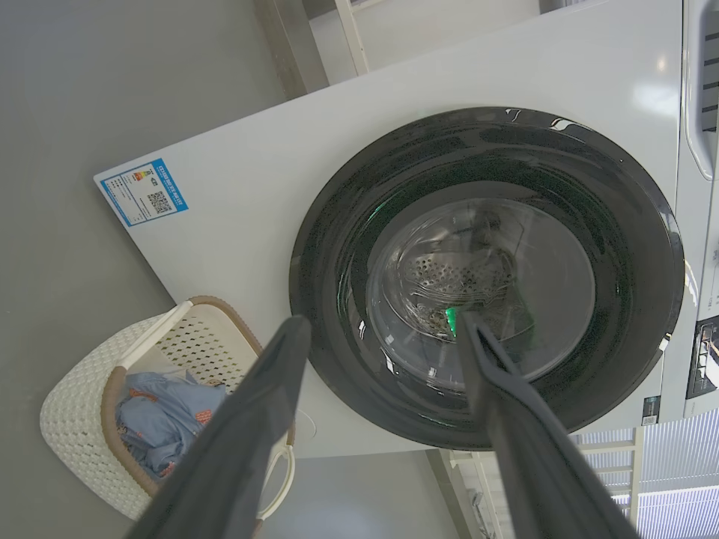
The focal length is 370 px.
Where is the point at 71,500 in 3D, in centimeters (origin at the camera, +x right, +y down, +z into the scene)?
(-31.3, 25.2, 41.9)

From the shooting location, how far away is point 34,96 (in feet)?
1.530

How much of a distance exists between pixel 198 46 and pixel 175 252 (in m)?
0.531

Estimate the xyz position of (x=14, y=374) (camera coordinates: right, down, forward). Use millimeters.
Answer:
(-353, 108, 398)

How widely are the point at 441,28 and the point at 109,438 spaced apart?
116.4 cm

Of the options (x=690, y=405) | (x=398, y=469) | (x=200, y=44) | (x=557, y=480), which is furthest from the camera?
(x=398, y=469)

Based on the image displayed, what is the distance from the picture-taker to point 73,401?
396 mm

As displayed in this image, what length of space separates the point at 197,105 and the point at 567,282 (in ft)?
2.428

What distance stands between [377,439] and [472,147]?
1.699 ft

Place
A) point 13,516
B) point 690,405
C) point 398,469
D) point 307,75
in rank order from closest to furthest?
1. point 13,516
2. point 690,405
3. point 307,75
4. point 398,469

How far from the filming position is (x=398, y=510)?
51.93 inches

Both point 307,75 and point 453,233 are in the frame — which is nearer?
point 453,233

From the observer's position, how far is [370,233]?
0.437 m

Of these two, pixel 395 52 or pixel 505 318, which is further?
pixel 395 52

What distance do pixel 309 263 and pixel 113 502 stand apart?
12.85 inches

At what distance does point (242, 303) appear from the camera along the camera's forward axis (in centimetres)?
55.1

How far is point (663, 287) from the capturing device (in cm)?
39.3

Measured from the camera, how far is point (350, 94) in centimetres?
37.8

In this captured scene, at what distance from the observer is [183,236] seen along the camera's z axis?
0.512m

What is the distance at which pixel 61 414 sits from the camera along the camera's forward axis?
396mm

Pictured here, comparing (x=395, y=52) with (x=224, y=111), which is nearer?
(x=224, y=111)

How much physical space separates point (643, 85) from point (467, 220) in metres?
0.225

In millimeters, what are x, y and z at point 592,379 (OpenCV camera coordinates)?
(309, 148, 466)
